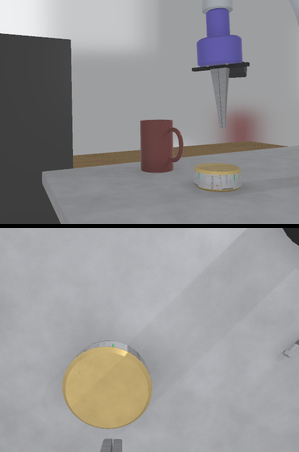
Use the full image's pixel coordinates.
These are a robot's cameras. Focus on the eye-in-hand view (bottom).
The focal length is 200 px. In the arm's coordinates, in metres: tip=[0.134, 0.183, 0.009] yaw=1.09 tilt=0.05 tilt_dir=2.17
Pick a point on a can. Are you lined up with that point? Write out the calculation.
Can: pixel (107, 385)
Where the gripper would land: (117, 389)
Offset right in the picture ≈ -0.009 m
Offset up in the picture ≈ 0.004 m
Picture right, in the arm's axes = (cos(yaw), sin(yaw)) = (cos(1.09), sin(1.09)) = (0.462, 0.887)
Picture up, in the arm's axes = (-sin(yaw), cos(yaw)) = (-0.887, 0.462)
Move = offset right · picture right + offset up · picture up = -0.009 · (0.462, 0.887) + 0.004 · (-0.887, 0.462) = (-0.008, -0.006) m
Target = tip + move = (0.134, 0.183) + (-0.008, -0.006) = (0.126, 0.177) m
Distance to move = √((-0.008)² + (-0.006)²) = 0.010 m
Lined up (within 0.02 m)? 0.010 < 0.02, so yes
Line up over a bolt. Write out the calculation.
Bolt: pixel (296, 345)
Where the gripper would land: (117, 389)
Offset right in the picture ≈ 0.178 m
Offset up in the picture ≈ 0.034 m
Picture right, in the arm's axes = (cos(yaw), sin(yaw)) = (cos(1.09), sin(1.09)) = (0.462, 0.887)
Picture up, in the arm's axes = (-sin(yaw), cos(yaw)) = (-0.887, 0.462)
Move = offset right · picture right + offset up · picture up = 0.178 · (0.462, 0.887) + 0.034 · (-0.887, 0.462) = (0.052, 0.174) m
Target = tip + move = (0.134, 0.183) + (0.052, 0.174) = (0.186, 0.357) m
Distance to move = √(0.052² + 0.174²) = 0.182 m
Lined up already (within 0.02 m)? 0.182 ≥ 0.02, so no
